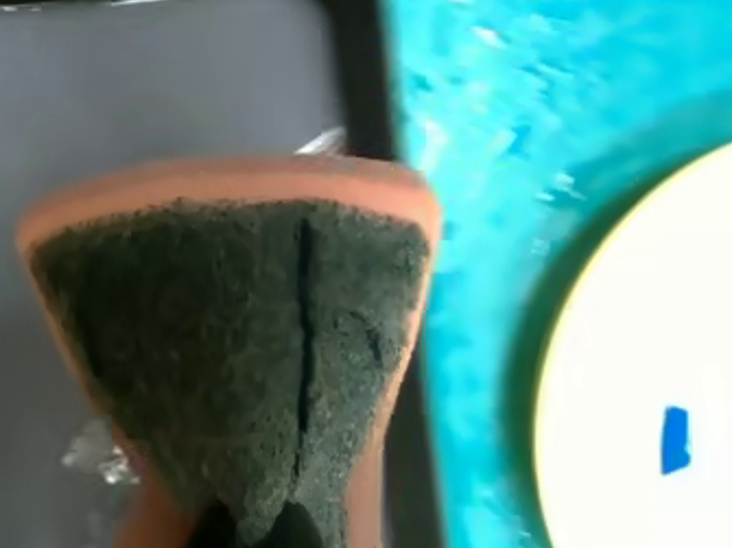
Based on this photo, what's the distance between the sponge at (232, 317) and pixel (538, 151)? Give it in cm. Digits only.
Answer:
17.3
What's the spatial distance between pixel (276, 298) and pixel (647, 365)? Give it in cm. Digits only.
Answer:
18.9
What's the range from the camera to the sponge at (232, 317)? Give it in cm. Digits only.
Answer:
8.9
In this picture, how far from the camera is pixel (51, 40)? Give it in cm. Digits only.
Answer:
20.1
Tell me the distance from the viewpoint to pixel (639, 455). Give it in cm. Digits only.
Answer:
24.8
